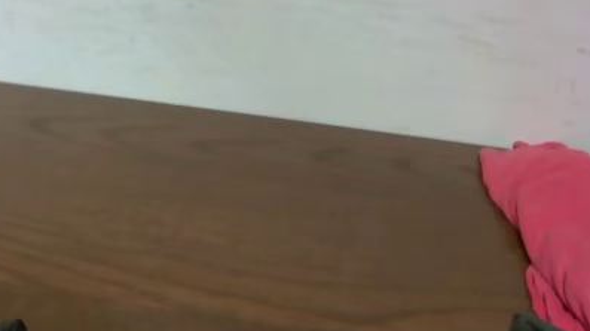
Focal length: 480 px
From the camera, how far is the spot at <510, 140> (centimeters)? Digits only.

60.0

From the camera, how far is the spot at <104, 8> (centimeters)? Digits only.

56.7

From the camera, how far is the spot at <24, 109> (centimeters)? Digits only.

55.7

From the camera, how far is the spot at <571, 214> (centimeters)? Digits only.

43.6

From the camera, how far is the spot at <198, 223> (centimeters)? Digits only.

40.5

From the camera, how far is the spot at <150, 46> (centimeters)? Digits only.

58.4

What distance is the spot at <135, 109> from the camera at (centimeters)? Digits only.

59.3

